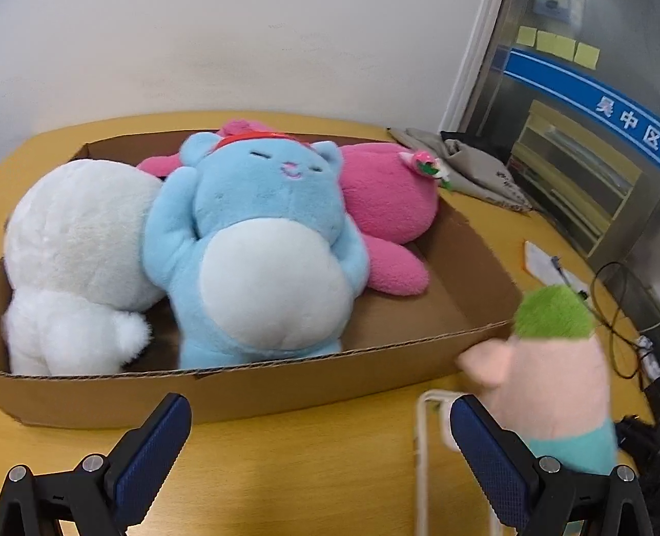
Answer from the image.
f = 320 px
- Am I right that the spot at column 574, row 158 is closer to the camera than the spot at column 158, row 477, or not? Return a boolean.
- False
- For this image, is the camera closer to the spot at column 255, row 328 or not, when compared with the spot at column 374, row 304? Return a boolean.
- True
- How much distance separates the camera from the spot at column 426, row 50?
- The camera is separated from the spot at column 426, row 50 by 77.9 centimetres.
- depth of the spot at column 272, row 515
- In camera coordinates, the spot at column 272, row 515 has a depth of 15.7 centimetres.
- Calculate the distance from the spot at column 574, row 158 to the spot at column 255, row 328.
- As the crow flies, the spot at column 574, row 158 to the spot at column 255, row 328 is 93.5 centimetres.
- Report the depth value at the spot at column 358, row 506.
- The camera sees the spot at column 358, row 506 at a depth of 17.2 centimetres.
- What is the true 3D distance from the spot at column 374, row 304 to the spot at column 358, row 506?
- Between the spot at column 374, row 304 and the spot at column 358, row 506, the distance is 19.3 centimetres.
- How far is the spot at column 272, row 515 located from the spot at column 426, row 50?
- The estimated distance from the spot at column 426, row 50 to the spot at column 272, row 515 is 109.8 centimetres.
